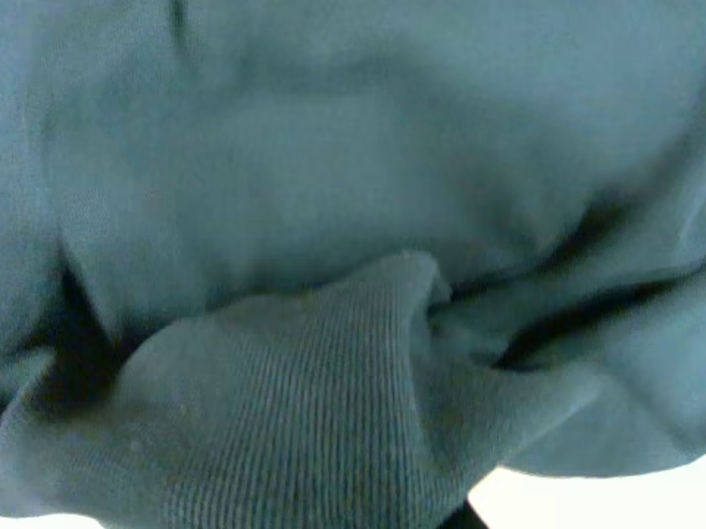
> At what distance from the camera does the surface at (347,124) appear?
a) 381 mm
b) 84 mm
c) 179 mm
c
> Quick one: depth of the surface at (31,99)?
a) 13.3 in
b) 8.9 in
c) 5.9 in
c
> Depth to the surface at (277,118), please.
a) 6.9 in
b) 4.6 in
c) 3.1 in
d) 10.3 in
a
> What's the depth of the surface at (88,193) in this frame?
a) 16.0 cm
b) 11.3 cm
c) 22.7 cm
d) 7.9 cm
a
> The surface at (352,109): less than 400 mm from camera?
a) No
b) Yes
b
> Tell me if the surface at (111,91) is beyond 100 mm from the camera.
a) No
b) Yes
b
